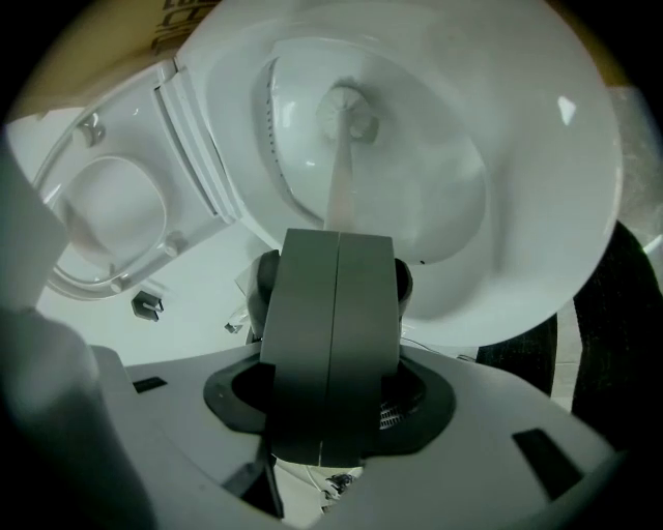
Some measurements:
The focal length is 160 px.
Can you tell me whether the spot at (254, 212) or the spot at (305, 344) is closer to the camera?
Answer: The spot at (305, 344) is closer to the camera.
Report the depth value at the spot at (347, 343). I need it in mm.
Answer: That's 71 mm.
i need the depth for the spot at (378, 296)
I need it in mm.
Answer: It's 80 mm away.
